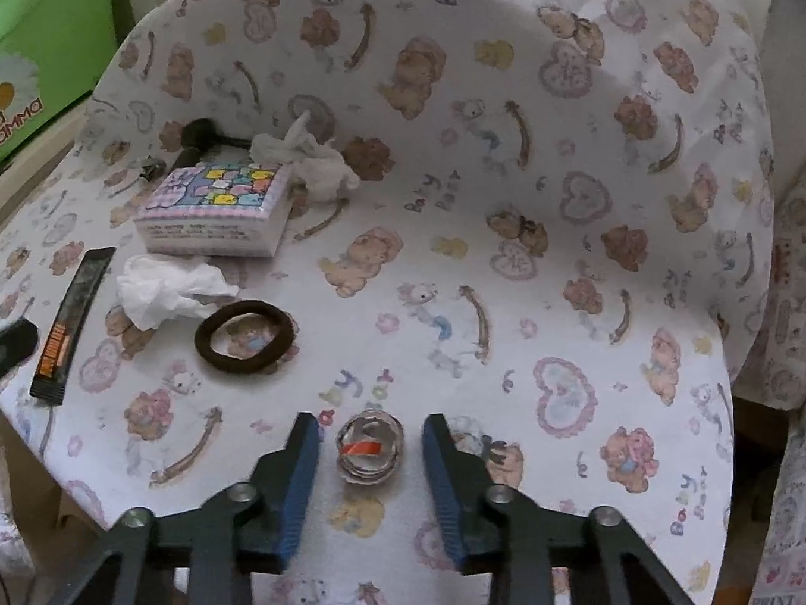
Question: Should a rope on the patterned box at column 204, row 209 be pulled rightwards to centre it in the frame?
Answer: Yes.

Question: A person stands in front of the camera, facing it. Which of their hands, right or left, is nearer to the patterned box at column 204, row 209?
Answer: Right.

